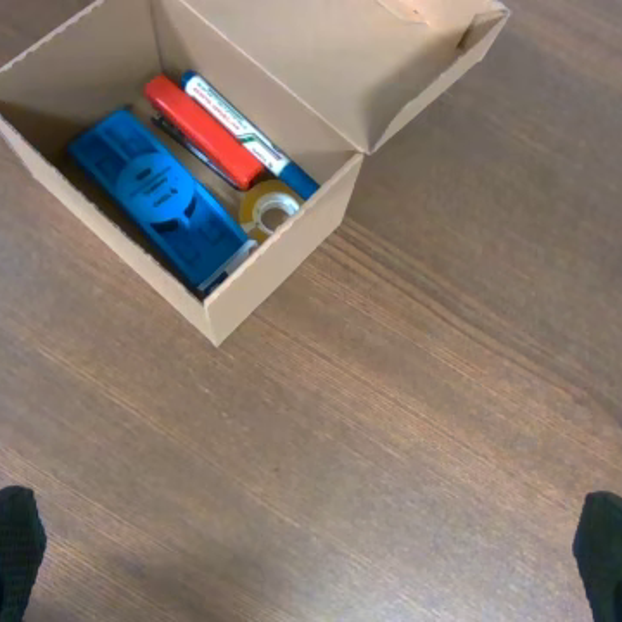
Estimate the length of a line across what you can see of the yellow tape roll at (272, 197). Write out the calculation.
Real size ≈ 4.3 cm
Edges: (243, 226), (288, 188)
Size in the image = sqrt((288 - 243)^2 + (226 - 188)^2) = 59 px
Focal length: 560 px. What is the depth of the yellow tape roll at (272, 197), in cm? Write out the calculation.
Depth = focal length * real size / size in the image = 560 * 4.3 / 59 = 40.8 cm
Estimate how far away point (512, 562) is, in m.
0.38
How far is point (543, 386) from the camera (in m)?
0.41
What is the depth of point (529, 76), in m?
0.49
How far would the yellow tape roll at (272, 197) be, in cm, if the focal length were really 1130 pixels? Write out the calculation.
Depth = focal length * real size / size in the image = 1130 * 4.3 / 59 = 82.4 cm
